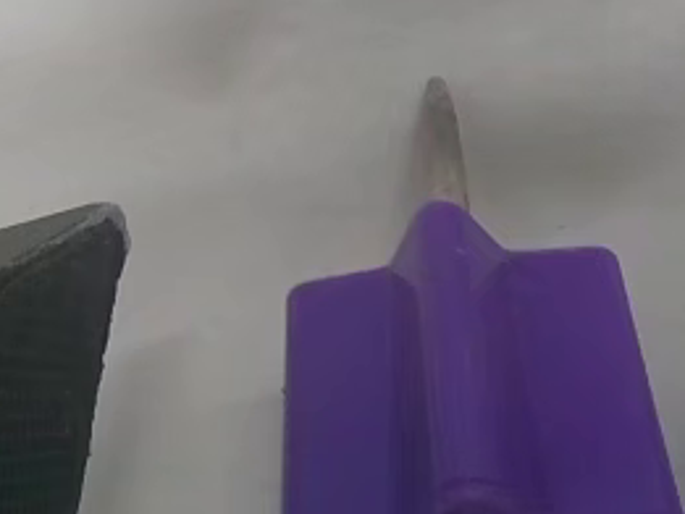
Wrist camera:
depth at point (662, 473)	0.082 m
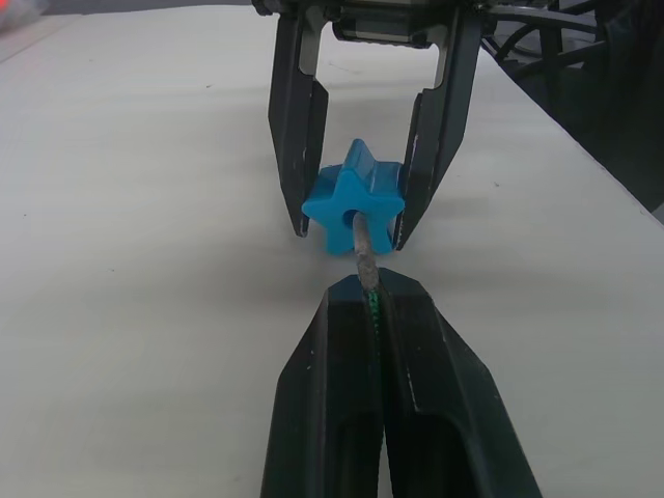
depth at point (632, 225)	0.153 m
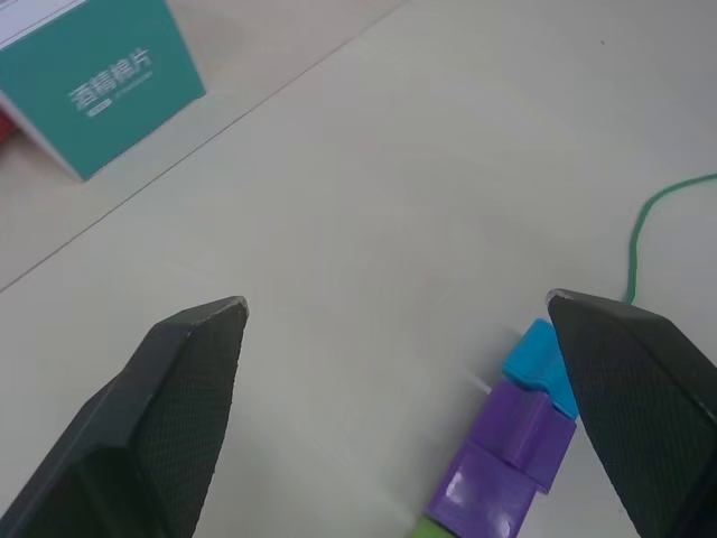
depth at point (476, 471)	0.167 m
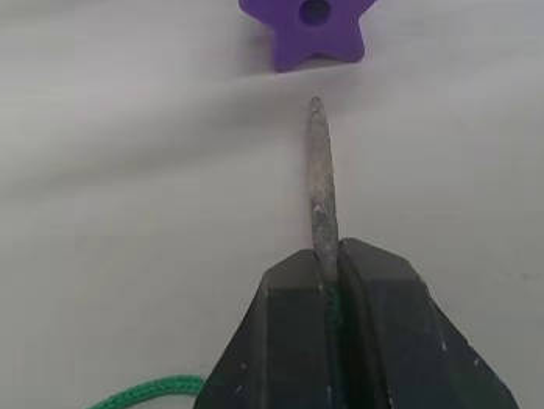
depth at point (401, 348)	0.068 m
